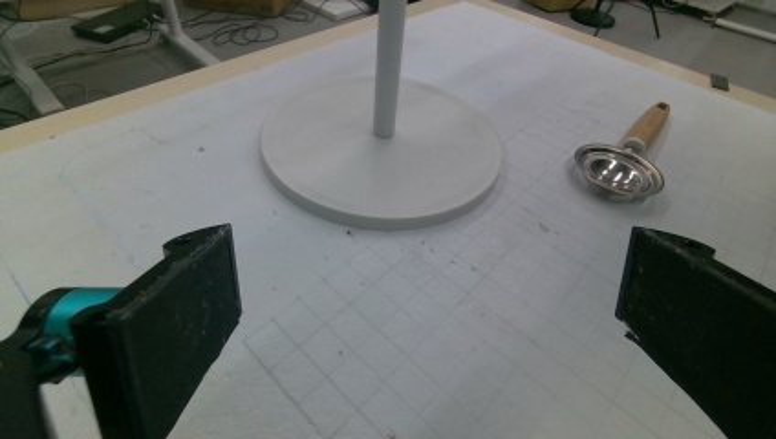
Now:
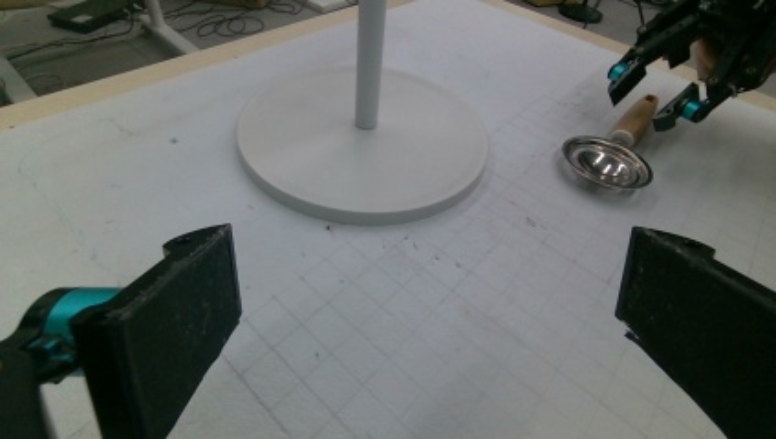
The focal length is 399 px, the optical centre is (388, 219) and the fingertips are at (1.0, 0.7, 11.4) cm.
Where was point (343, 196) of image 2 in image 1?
[362, 203]
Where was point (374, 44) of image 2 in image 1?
[393, 57]
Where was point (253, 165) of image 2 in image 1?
[277, 173]
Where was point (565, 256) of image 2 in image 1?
[577, 260]
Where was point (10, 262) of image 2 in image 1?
[55, 264]
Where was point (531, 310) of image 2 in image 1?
[545, 312]
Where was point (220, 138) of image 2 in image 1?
[245, 146]
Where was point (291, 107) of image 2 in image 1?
[312, 116]
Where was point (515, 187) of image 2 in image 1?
[528, 194]
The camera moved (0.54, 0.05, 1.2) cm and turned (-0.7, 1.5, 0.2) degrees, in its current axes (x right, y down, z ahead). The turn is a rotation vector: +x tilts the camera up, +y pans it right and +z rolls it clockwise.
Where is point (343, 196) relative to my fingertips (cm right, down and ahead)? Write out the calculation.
Same point in image 1: (362, 203)
Lens distortion: small
Corrected for the turn = (362, 203) rotated by (0.7, -1.5, -0.2) degrees = (351, 198)
Parallax in x = 351 - 343 = 8 px, too small to triangulate
Estimated depth ≈ 27.5 cm
Right of the camera = (x - centre x) · depth / focal length = (343 - 388) · 27.5 / 399 = -3.1 cm
Down from the camera = (y - centre y) · depth / focal length = (196 - 219) · 27.5 / 399 = -1.6 cm
Offset = (right, down, depth) - fingertips = (-3.1, -1.6, 27.5) - (1.0, 0.7, 11.4) = (-4.1, -2.3, 16.1) cm
If I closed now, would that point be between the fingertips? no
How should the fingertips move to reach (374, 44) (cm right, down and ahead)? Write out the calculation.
Same point in image 1: (393, 57)
Lens distortion: small
Corrected for the turn = (393, 57) rotated by (0.7, -1.5, -0.2) degrees = (382, 51)
Parallax in x = 382 - 374 = 8 px, too small to triangulate
Estimated depth ≈ 28.0 cm
Right of the camera = (x - centre x) · depth / focal length = (374 - 388) · 28.0 / 399 = -1.0 cm
Down from the camera = (y - centre y) · depth / focal length = (44 - 219) · 28.0 / 399 = -12.3 cm
Offset = (right, down, depth) - fingertips = (-1.0, -12.3, 28.0) - (1.0, 0.7, 11.4) = (-2.0, -13.0, 16.6) cm
If I closed now, would that point be between the fingertips? no
